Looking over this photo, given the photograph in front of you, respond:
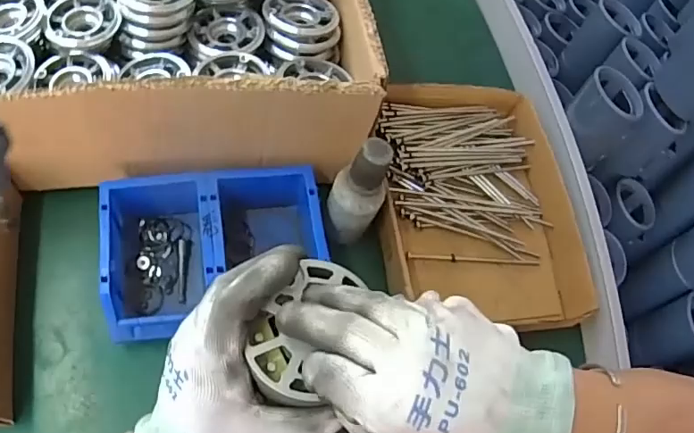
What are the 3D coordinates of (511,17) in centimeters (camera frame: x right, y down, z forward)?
(26.2, -30.2, 77.1)

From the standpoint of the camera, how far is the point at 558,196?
0.659 meters

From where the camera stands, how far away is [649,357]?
779mm

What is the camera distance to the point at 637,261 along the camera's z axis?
31.13 inches

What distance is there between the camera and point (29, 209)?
1.770ft

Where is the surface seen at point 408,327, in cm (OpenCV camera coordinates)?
(2.8, 4.8, 24.3)

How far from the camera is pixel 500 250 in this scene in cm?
63.7

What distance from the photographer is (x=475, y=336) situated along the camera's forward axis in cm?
23.7

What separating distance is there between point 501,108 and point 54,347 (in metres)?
0.619

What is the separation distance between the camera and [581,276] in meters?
0.612

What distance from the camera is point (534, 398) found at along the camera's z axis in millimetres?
232

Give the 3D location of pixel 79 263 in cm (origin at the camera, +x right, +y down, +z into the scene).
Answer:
(-28.2, 4.5, 53.5)

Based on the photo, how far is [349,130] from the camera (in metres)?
0.543
